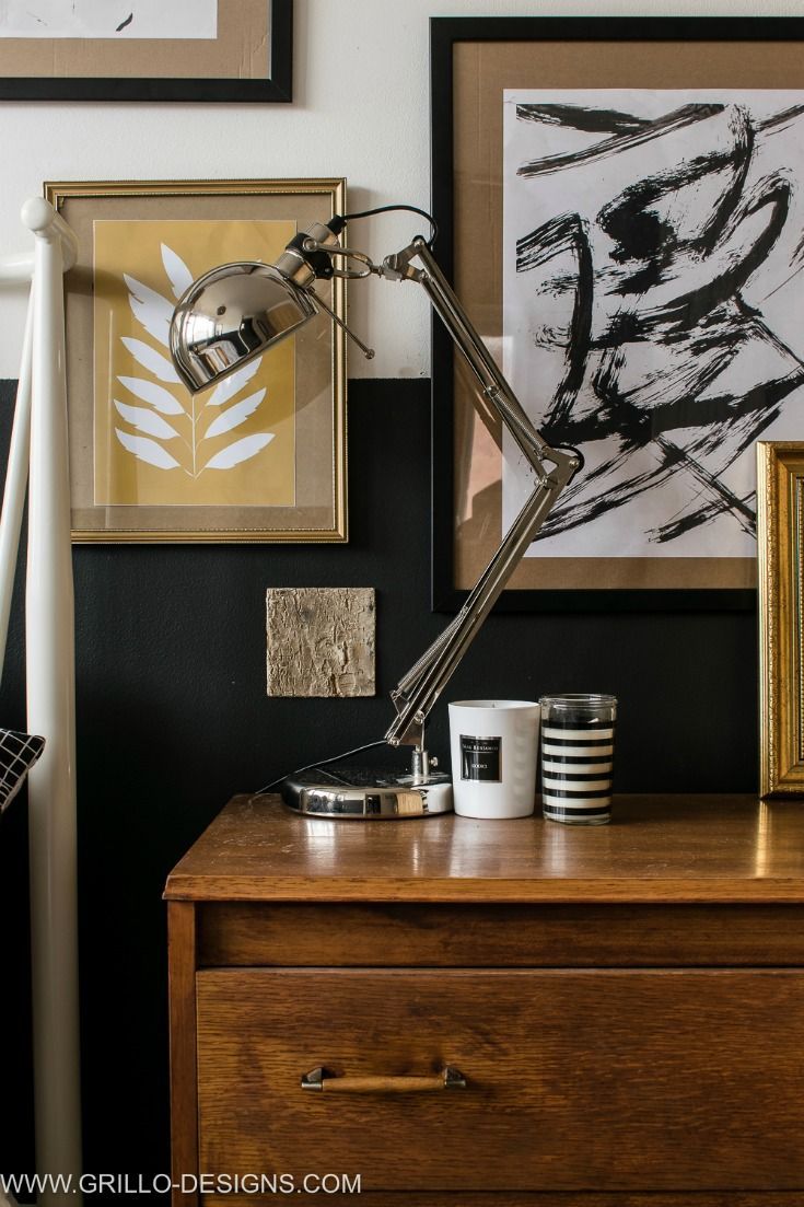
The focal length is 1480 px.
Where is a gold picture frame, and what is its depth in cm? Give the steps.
Location: (139, 389)
Edges: (158, 183), (233, 541)
Size in pixels = √((233 − 158)² + (541 − 183)²) = 366 px
Actual size ≈ 37.0 cm
Depth = focal length × actual size / size in pixels = 1480 × 37.0 / 366 = 149.6 cm
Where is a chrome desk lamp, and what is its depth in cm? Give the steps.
Location: (271, 316)
Edges: (311, 230), (451, 804)
Size in pixels = √((451 − 311)² + (804 − 230)²) = 591 px
Actual size ≈ 54.3 cm
Depth = focal length × actual size / size in pixels = 1480 × 54.3 / 591 = 136.0 cm
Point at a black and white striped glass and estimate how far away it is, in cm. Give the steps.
Location: (578, 757)
Edges: (575, 824), (579, 694)
Size in pixels = √((579 − 575)² + (824 − 694)²) = 130 px
Actual size ≈ 11.7 cm
Depth = focal length × actual size / size in pixels = 1480 × 11.7 / 130 = 133.2 cm
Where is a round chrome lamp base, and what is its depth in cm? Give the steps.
Location: (368, 795)
Edges: (280, 792), (452, 797)
Size in pixels = √((452 − 280)² + (797 − 792)²) = 172 px
Actual size ≈ 15.8 cm
Depth = focal length × actual size / size in pixels = 1480 × 15.8 / 172 = 136.0 cm
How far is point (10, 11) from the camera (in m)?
1.490
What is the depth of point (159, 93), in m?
1.488
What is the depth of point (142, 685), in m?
1.507
